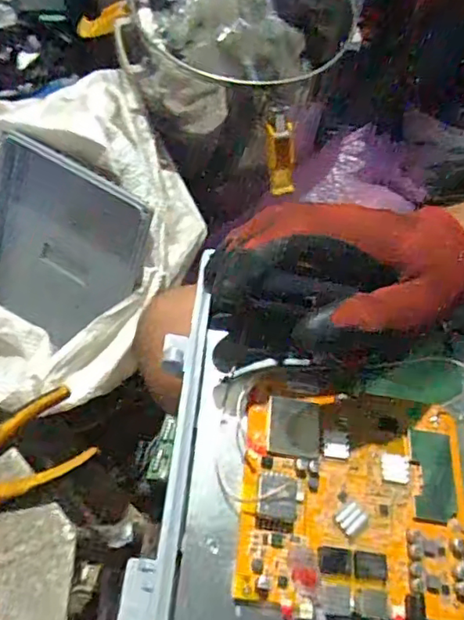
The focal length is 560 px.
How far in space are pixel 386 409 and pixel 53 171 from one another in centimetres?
47.3

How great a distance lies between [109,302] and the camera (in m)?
0.705

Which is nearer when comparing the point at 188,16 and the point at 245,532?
the point at 245,532

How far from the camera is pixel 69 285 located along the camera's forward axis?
70.5cm

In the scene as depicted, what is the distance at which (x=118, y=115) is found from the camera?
69.1 centimetres

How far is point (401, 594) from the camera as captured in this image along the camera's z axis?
30.8 centimetres

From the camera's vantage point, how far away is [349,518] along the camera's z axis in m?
0.321

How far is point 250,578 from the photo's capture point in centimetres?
29.8

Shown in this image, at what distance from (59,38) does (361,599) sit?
38.88 inches

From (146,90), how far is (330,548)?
617 mm

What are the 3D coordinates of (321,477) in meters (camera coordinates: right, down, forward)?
(0.052, 0.096, 0.330)

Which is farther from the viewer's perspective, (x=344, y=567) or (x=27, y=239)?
(x=27, y=239)

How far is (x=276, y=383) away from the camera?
35.3 centimetres

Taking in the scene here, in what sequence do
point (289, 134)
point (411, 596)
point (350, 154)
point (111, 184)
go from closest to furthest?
1. point (411, 596)
2. point (111, 184)
3. point (289, 134)
4. point (350, 154)

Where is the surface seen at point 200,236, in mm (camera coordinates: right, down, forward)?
(-42, -98, 732)

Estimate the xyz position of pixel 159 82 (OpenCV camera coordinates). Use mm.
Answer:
(-97, -302, 721)

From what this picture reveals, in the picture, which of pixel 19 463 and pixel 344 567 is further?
pixel 19 463

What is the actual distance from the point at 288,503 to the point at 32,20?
962 millimetres

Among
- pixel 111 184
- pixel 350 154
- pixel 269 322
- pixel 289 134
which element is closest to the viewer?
pixel 269 322

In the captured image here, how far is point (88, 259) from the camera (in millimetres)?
689

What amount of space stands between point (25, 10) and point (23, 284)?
1.802 feet

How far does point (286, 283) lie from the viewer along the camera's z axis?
340 mm

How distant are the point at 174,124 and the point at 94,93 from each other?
0.427ft
